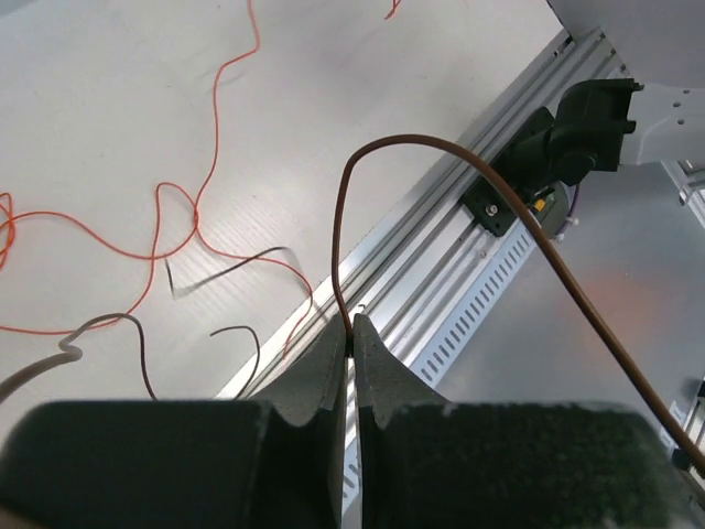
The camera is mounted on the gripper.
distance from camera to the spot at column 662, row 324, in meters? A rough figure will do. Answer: approx. 0.64 meters
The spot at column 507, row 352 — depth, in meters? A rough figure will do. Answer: approx. 0.51 meters
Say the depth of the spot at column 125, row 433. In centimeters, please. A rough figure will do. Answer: approx. 3 centimeters
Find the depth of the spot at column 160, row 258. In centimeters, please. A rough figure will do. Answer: approx. 36 centimeters
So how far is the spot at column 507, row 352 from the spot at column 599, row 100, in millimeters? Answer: approx. 284 millimeters
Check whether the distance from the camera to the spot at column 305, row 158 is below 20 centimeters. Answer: nope
